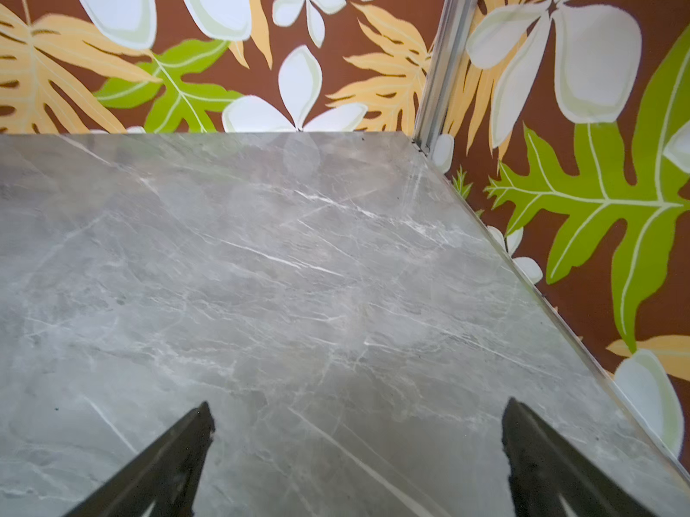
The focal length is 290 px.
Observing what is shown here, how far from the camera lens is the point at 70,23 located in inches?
13.51

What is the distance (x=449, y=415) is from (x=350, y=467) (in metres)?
0.072

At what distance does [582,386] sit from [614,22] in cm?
27.9

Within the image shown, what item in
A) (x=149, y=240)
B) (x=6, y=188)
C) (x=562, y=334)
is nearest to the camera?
(x=562, y=334)

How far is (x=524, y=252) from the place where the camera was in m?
0.358

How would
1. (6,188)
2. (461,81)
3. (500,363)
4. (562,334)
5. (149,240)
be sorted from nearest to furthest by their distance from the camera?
1. (500,363)
2. (562,334)
3. (149,240)
4. (6,188)
5. (461,81)

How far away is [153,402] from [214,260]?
11.7 centimetres

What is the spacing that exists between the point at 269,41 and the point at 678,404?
0.555 meters

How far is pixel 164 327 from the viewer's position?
21.8 centimetres

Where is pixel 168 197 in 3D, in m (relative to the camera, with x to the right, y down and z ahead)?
(-0.193, -0.062, 0.320)

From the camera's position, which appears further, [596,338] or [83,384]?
[596,338]

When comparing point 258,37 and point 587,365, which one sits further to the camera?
point 258,37

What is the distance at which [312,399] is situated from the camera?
0.635 feet

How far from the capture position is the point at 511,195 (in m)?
0.367

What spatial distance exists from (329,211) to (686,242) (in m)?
0.298

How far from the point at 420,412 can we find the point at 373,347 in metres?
0.052

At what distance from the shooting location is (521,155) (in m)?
0.345

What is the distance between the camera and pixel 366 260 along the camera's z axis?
0.285 meters

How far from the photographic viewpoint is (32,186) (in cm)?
31.1

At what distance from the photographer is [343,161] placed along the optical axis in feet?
1.351

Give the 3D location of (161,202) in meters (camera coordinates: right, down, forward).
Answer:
(-0.196, -0.056, 0.313)

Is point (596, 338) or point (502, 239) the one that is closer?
point (596, 338)

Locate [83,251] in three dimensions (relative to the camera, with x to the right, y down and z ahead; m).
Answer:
(-0.230, -0.006, 0.260)
